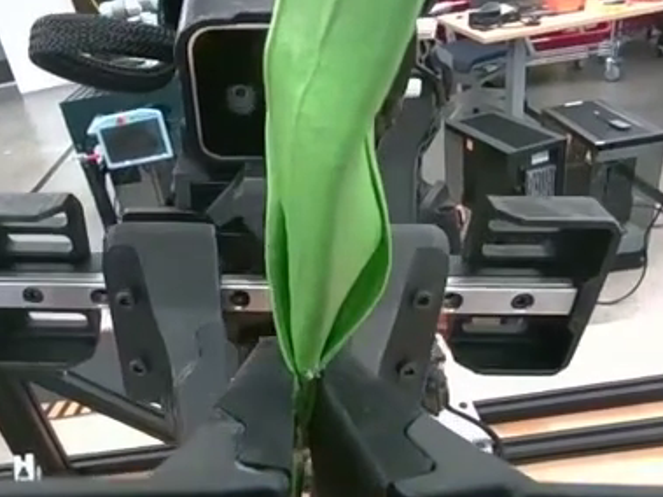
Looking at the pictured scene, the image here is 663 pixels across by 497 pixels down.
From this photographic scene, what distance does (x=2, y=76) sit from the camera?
4.503 m

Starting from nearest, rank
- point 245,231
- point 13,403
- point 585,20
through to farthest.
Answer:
point 245,231 < point 13,403 < point 585,20

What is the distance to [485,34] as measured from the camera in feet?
8.992

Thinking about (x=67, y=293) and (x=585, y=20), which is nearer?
(x=67, y=293)

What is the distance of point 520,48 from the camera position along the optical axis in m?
3.001

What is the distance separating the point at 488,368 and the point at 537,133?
2.188 metres

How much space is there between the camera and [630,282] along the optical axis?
2221 millimetres

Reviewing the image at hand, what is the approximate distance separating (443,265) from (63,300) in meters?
0.104

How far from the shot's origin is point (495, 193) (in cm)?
222.1

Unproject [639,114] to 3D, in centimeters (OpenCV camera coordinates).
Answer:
(171.1, -75.1, 346.0)

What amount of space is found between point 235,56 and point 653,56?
193.96 inches

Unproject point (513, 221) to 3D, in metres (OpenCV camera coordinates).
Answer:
(0.050, -0.007, 0.166)

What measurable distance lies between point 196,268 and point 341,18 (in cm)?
7.9

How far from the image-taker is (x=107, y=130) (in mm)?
2295

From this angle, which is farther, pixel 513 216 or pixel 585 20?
pixel 585 20

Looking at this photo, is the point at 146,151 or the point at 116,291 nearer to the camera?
the point at 116,291

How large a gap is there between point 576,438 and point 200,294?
55.8 centimetres

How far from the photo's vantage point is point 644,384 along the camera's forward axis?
0.635 meters

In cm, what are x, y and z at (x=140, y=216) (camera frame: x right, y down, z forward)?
(-4.8, -0.8, 13.7)

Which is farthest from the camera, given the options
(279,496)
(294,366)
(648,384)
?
(648,384)

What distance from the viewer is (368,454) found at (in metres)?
0.066

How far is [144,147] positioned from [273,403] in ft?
8.142

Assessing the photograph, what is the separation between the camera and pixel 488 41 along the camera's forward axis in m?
2.718
